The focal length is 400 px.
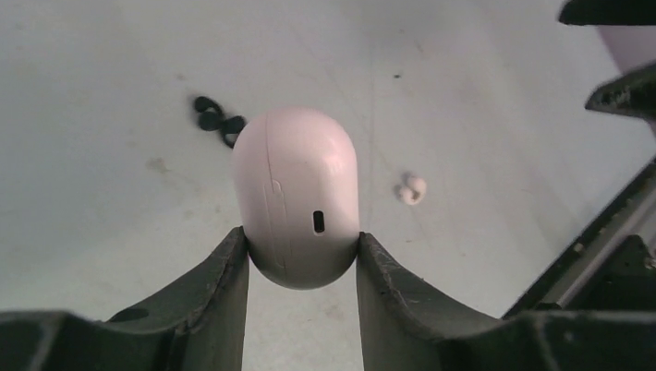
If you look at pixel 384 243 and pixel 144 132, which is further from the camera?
pixel 384 243

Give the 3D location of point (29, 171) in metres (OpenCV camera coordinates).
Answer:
(-0.188, -0.009, 0.241)

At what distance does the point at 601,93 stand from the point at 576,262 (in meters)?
0.327

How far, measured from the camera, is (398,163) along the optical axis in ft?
1.207

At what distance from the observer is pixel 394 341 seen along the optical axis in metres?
0.084

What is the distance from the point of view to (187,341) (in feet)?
0.229

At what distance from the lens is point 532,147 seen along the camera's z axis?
0.454 m

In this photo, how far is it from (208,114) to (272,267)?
192mm

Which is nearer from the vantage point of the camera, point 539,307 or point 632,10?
point 632,10

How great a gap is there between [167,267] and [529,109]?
0.421m

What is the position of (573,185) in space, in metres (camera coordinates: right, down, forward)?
(0.285, 0.001, 0.471)

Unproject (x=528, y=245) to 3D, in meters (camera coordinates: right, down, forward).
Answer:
(0.208, 0.062, 0.418)

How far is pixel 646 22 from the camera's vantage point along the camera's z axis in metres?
0.241

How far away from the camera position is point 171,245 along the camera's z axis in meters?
0.268

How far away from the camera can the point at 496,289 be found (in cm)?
38.6

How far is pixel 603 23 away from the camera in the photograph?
0.804ft

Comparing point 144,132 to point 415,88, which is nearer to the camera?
point 144,132

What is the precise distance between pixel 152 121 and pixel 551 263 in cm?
41.3

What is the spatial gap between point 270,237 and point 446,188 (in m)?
0.293

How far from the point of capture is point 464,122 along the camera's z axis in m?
0.415

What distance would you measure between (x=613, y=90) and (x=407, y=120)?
20.3 cm

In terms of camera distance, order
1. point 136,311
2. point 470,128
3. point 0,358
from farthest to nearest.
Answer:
point 470,128
point 136,311
point 0,358

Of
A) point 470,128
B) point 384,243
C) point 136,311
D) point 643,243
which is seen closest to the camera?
point 136,311
